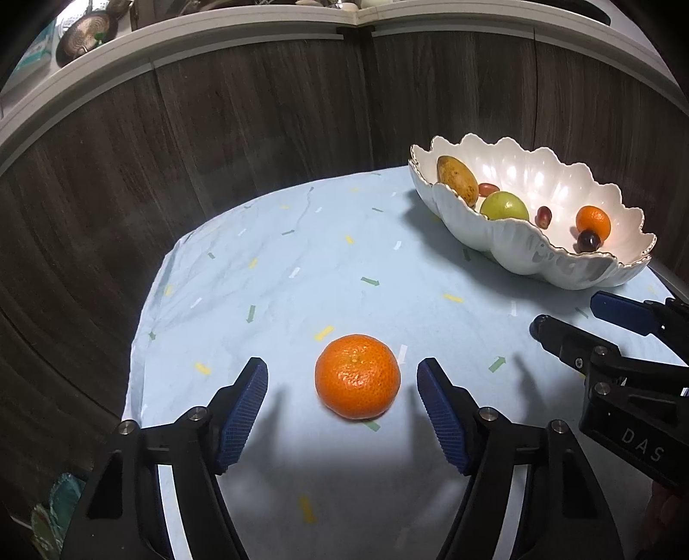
1. distance from camera to the mandarin at (358, 375)?
12.0 cm
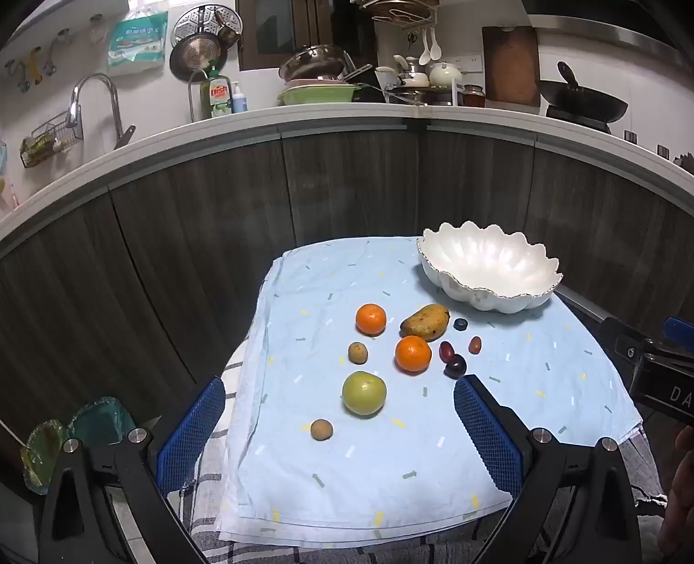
2. distance from camera to pixel (510, 122)?
49.2 cm
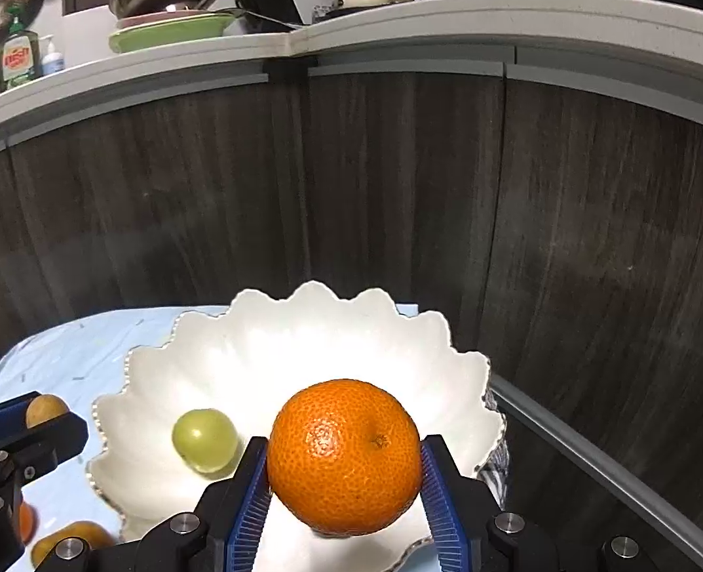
3. distance from camera to pixel (246, 174)?
60.5 cm
